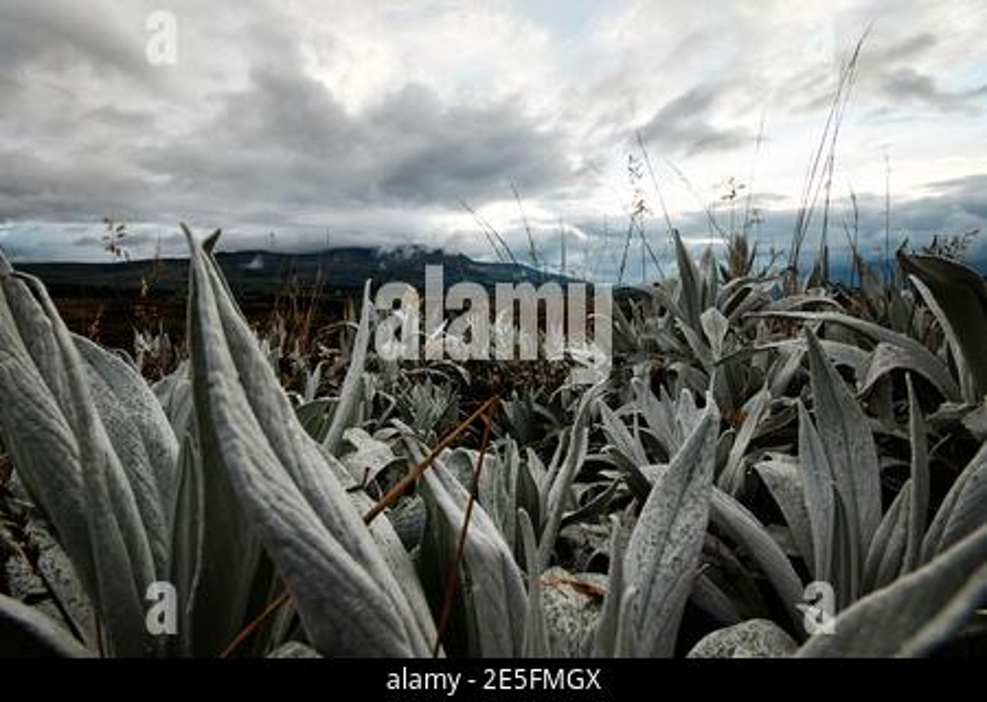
width check, the silvery fuzzy leaf at (288, 488) vs 0.13 metres: is it wider
=> no
